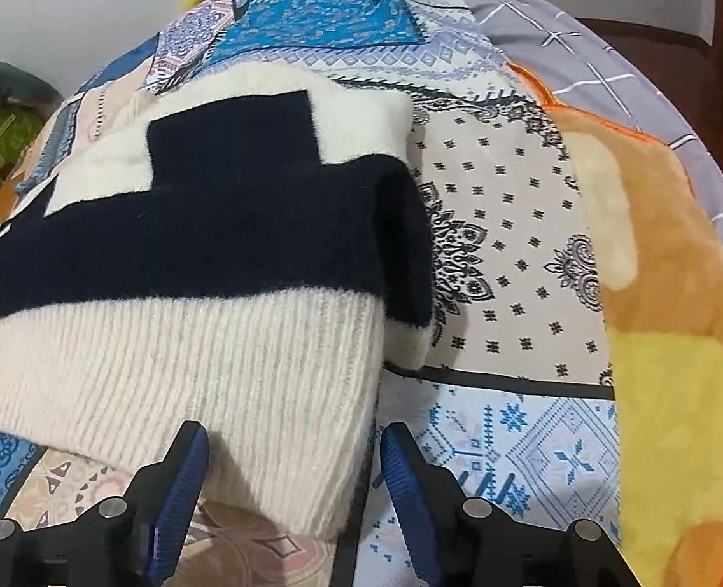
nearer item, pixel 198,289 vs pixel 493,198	Pixel 198,289.
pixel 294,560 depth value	0.10m.
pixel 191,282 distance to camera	0.13m.
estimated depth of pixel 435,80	0.29m.
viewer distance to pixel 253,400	0.12m.
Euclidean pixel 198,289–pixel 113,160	0.15m.
